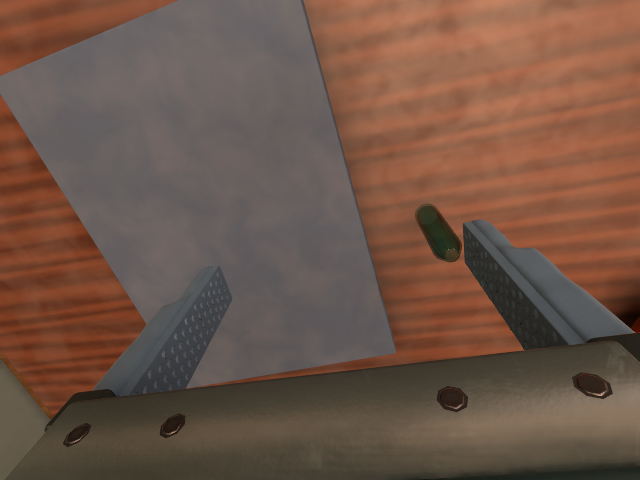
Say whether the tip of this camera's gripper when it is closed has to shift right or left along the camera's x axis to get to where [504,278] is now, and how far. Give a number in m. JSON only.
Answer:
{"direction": "right", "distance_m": 0.049}

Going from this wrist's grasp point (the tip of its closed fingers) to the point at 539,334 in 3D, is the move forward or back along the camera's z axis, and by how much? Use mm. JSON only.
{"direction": "back", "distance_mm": 65}

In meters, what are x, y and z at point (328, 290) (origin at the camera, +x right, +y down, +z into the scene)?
(0.009, 0.051, 0.329)

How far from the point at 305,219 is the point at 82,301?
30.4cm

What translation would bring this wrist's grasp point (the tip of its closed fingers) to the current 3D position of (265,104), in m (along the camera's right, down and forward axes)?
(-0.052, -0.118, 0.107)

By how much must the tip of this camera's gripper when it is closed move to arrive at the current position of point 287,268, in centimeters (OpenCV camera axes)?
(-4.0, 1.7, 16.9)

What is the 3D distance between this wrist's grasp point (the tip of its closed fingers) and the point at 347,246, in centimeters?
15.5

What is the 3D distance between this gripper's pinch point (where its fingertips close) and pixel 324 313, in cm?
20.0

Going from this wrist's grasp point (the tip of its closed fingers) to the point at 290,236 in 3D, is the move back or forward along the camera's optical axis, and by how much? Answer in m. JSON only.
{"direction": "forward", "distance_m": 0.154}

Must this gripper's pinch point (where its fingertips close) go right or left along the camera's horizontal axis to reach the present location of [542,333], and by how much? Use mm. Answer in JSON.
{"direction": "right", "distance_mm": 48}

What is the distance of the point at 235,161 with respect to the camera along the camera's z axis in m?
0.280

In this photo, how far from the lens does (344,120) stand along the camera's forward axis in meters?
0.286

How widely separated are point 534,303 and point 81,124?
34.0 centimetres

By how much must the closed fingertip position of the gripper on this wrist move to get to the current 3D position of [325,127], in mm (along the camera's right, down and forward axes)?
(-4, -101, 111)

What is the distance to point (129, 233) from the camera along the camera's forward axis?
318 mm

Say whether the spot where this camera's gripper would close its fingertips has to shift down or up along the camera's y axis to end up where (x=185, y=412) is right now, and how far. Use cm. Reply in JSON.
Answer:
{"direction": "down", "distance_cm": 2.2}

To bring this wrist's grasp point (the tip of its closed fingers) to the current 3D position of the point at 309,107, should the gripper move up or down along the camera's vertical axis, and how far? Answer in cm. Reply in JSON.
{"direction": "up", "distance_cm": 11.5}

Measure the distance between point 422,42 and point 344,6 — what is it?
0.218ft

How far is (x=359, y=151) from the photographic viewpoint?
296 mm

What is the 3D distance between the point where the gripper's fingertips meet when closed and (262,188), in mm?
159
